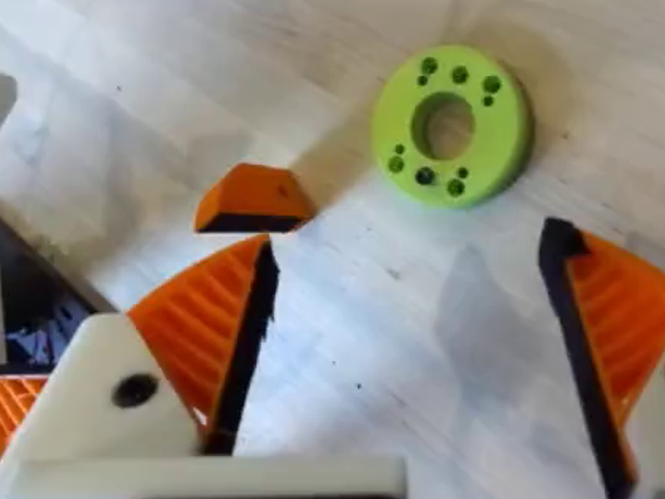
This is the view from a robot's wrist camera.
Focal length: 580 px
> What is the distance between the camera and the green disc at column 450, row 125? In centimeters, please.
33.4 cm
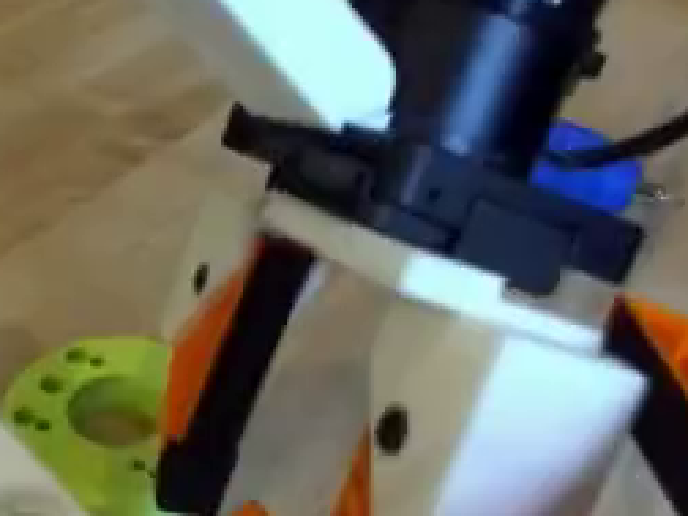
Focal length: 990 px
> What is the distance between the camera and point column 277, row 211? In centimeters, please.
23.9 cm
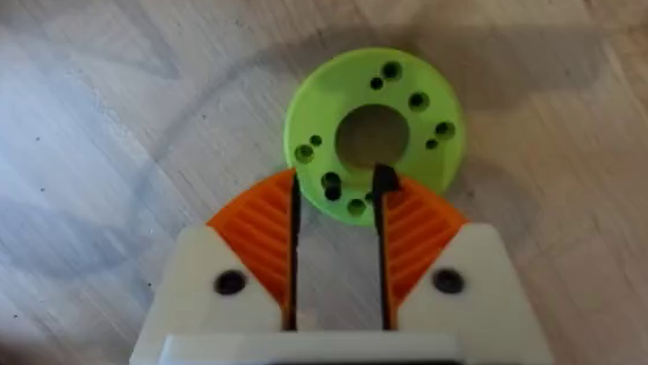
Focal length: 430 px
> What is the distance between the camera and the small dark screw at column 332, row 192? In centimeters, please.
21.8 cm
